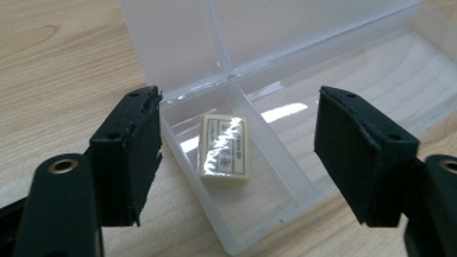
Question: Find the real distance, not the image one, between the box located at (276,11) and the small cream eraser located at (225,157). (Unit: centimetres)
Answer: 8.6

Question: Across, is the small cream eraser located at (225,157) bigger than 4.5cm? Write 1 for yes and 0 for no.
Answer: 0

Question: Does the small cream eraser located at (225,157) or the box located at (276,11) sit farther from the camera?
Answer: box

